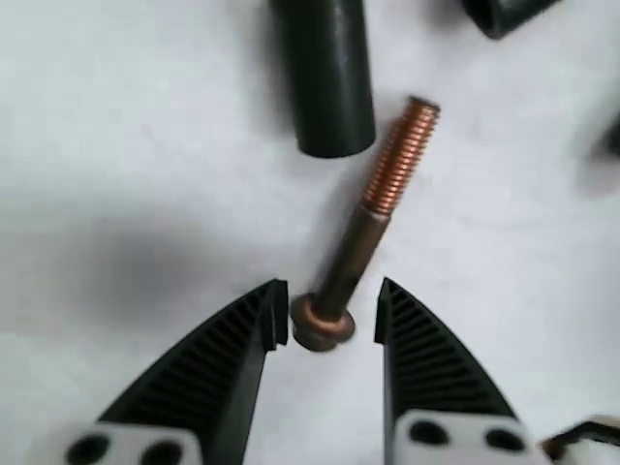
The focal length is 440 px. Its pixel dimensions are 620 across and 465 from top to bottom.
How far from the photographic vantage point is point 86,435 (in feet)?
0.24

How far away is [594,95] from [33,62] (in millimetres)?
135

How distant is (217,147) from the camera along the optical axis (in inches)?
4.30

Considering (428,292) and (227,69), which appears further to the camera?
(428,292)

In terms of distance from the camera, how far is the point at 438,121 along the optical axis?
0.11m

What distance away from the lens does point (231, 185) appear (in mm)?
115

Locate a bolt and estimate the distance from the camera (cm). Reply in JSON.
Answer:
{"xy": [373, 218], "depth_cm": 11.7}

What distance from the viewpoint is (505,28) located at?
0.09 meters

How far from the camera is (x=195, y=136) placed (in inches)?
4.21

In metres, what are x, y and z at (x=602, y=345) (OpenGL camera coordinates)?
(0.114, -0.044, -0.172)

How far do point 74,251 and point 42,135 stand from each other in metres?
0.03

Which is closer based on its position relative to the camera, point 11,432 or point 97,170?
point 97,170

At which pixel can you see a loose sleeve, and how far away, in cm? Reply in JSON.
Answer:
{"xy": [325, 77], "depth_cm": 8.5}

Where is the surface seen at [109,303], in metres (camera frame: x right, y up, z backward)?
(-0.060, -0.021, -0.131)

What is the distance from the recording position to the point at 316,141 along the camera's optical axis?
9.3 centimetres

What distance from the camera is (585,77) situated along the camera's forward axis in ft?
0.37

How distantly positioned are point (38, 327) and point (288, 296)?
76 mm

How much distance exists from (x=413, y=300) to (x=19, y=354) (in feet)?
0.40

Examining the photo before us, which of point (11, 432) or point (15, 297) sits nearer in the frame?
point (15, 297)
